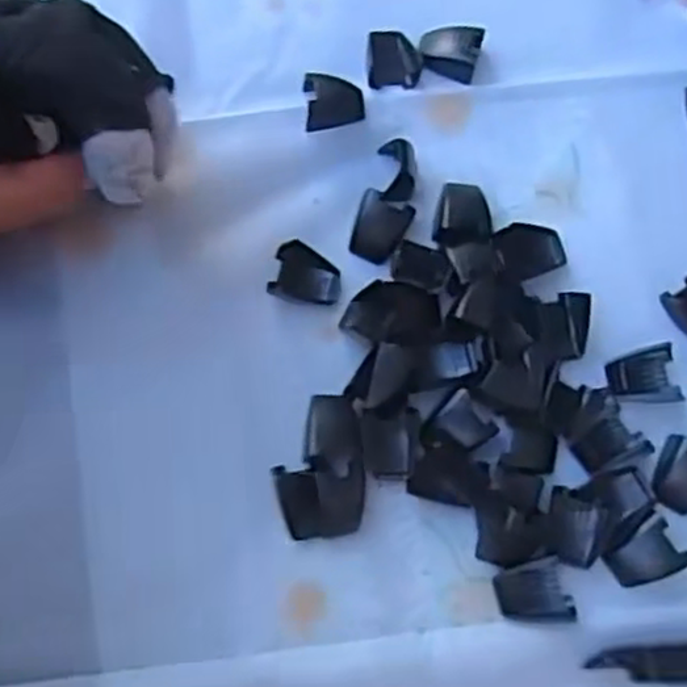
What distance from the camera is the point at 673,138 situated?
0.344 meters

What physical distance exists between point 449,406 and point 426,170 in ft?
0.280

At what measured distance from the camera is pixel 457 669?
11.66 inches

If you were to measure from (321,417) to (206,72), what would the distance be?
0.132 metres

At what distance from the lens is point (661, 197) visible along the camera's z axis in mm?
338

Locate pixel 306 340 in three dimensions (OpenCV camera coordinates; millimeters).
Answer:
(-14, -2, 306)

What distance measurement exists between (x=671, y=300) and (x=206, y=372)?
16.4 cm

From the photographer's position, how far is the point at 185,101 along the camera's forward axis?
1.039 feet

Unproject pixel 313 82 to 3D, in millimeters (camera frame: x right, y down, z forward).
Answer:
(-11, -95, 317)

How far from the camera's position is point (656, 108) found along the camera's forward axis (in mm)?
345

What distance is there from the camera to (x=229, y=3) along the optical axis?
32.7 centimetres

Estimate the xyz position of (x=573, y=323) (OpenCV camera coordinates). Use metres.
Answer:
(0.076, -0.008, 0.321)

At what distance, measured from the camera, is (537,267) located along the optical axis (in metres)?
0.322

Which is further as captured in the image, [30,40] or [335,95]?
[335,95]

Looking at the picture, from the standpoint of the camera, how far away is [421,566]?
30.4 centimetres

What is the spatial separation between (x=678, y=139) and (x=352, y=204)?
4.89 inches

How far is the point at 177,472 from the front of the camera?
0.955 ft

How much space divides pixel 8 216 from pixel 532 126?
19.1 cm
